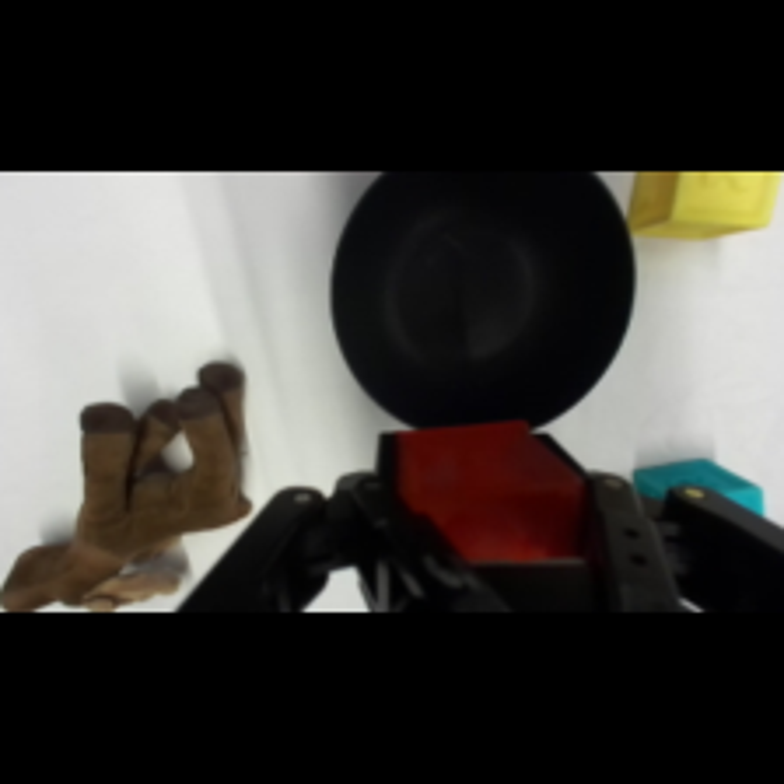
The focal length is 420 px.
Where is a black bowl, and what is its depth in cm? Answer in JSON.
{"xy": [460, 299], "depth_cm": 30.5}
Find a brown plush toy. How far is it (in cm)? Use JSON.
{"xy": [134, 509], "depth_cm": 29.3}
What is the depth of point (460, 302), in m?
0.306
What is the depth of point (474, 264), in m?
0.301
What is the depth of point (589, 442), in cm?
32.6
